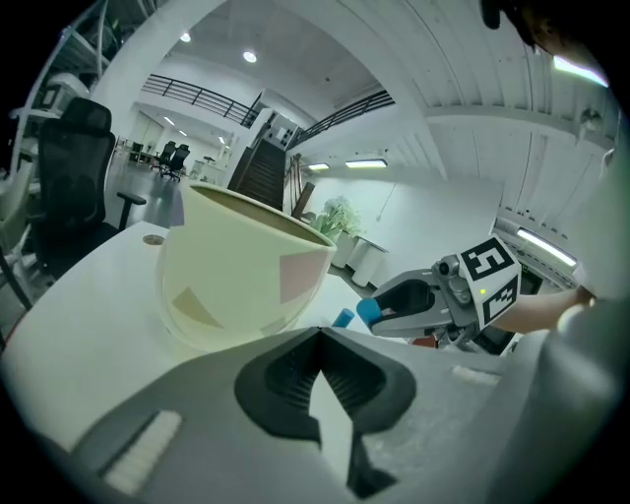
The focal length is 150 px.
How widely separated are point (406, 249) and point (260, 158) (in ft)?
14.144

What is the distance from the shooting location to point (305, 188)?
2.828 metres

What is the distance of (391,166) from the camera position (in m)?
2.766

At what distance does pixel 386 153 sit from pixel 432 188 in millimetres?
1149

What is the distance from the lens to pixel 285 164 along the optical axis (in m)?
4.414

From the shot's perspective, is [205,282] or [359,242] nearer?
[205,282]

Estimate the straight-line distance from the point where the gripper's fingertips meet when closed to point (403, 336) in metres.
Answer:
0.117

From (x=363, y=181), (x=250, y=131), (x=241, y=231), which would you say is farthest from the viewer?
(x=363, y=181)

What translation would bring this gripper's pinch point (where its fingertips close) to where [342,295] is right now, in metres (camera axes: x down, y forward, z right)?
(0.101, 0.419, 0.084)

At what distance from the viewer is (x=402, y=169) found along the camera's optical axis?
8.455 ft

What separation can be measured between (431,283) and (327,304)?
0.297 m

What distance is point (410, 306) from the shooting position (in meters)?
0.204

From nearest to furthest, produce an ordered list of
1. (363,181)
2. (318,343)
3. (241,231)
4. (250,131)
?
1. (241,231)
2. (318,343)
3. (250,131)
4. (363,181)

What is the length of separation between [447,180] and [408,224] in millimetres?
1087

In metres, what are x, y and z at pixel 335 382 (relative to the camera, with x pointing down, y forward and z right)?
(0.088, 0.083, 0.012)

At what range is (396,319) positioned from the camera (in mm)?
160

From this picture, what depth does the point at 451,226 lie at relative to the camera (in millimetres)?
1796

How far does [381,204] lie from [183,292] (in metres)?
3.238

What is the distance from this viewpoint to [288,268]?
9.7 cm

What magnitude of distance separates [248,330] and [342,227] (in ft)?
1.207

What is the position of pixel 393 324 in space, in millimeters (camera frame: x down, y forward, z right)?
(85, 157, 91)

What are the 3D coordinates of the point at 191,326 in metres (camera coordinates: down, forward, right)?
(0.059, 0.092, -0.102)

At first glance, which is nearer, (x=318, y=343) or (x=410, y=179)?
(x=318, y=343)

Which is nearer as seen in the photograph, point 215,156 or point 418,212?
point 418,212

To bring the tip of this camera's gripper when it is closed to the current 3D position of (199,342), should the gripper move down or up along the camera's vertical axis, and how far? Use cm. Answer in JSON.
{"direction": "down", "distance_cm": 2.3}

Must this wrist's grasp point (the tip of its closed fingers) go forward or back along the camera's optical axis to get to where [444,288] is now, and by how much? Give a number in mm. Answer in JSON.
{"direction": "forward", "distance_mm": 41}

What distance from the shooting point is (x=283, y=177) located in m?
3.983
